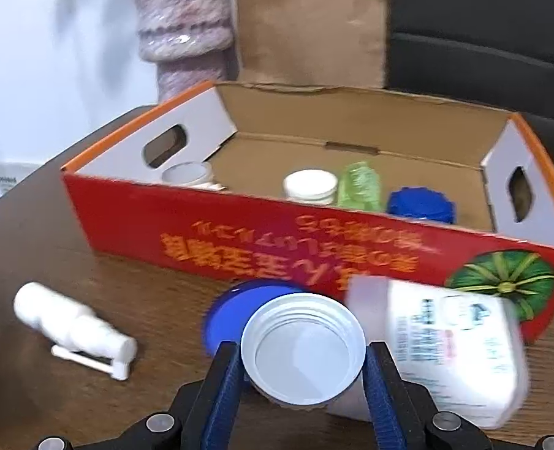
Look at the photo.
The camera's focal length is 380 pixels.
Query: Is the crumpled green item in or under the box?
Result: In
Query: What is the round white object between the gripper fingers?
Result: It is a white screw cap with its open side showing.
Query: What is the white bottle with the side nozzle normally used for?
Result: Spraying liquid
Query: Is the camera more than 31cm away from the white labelled jar seen at column 450, row 346?
Result: No.
